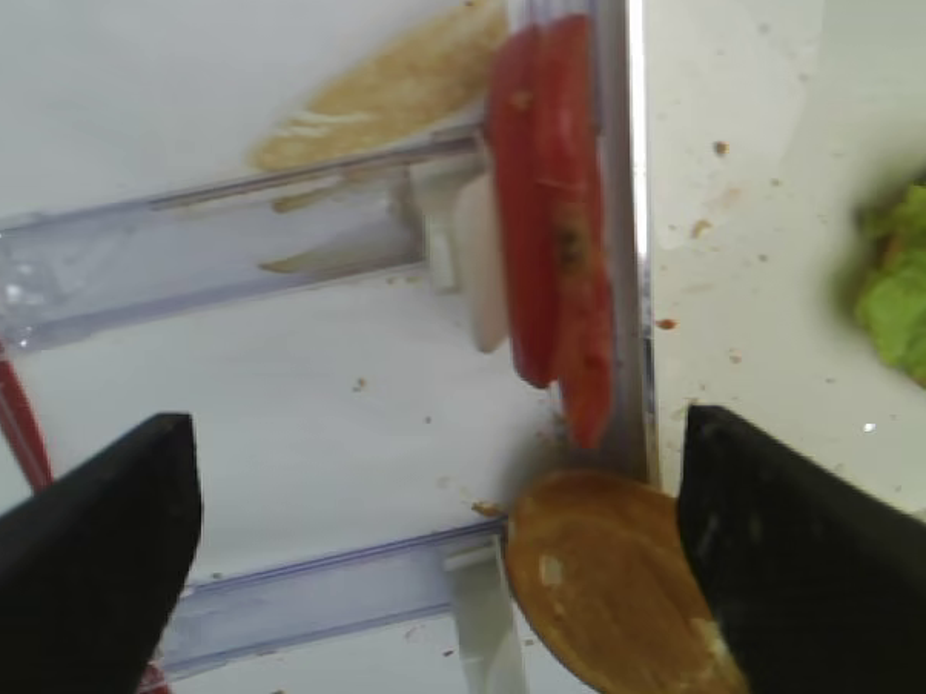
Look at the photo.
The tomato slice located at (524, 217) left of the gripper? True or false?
False.

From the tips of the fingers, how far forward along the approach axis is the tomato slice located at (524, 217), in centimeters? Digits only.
4.9

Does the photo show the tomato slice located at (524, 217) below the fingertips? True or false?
False.

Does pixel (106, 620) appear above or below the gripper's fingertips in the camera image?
Below.

